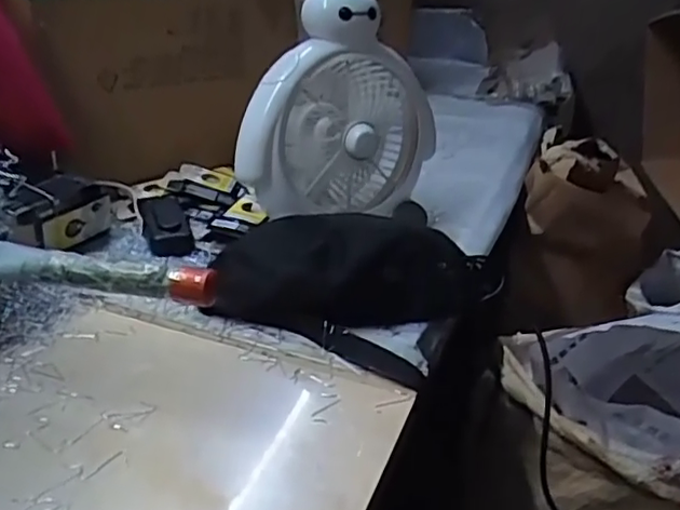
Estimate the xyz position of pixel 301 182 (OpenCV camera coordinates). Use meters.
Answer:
(-0.046, -0.087, 0.782)

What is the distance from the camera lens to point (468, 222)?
852 millimetres

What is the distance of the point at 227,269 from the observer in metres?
0.603

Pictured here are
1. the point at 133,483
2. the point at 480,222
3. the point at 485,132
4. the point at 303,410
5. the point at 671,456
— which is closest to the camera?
the point at 133,483

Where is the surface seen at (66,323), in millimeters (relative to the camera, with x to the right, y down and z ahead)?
(-254, 64, 604)

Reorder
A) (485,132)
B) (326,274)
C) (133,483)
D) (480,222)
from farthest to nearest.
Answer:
1. (485,132)
2. (480,222)
3. (326,274)
4. (133,483)

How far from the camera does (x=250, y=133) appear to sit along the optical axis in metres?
0.743

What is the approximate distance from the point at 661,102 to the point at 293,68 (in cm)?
120.2

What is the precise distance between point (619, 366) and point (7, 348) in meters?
0.720

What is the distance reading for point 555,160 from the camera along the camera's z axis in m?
1.143

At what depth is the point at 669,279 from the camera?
1.195 m

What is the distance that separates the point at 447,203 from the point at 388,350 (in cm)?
37.1

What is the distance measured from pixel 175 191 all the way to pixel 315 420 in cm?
42.5

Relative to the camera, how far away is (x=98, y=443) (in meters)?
0.479

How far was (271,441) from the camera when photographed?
1.627ft

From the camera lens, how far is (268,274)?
23.73 inches

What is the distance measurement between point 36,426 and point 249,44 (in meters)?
0.613

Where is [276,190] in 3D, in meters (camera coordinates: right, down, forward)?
(-0.070, -0.071, 0.726)

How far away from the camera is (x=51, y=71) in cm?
79.2

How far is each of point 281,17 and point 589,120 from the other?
91.5cm

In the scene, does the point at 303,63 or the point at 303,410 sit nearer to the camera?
the point at 303,410

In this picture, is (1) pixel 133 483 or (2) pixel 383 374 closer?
(1) pixel 133 483
